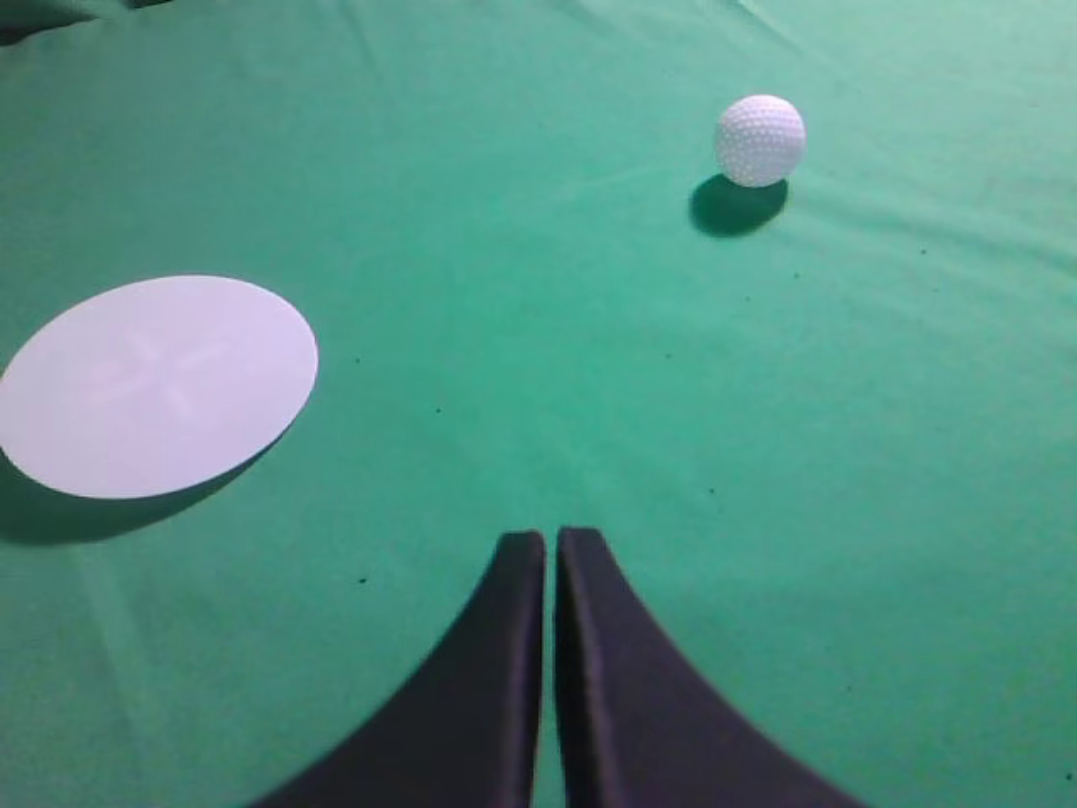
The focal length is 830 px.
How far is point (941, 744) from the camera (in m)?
0.217
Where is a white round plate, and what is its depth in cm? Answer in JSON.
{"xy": [165, 379], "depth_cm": 32.7}
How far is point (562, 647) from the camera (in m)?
0.097
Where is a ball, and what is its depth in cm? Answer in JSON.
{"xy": [761, 130], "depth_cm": 35.7}
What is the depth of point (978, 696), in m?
0.224
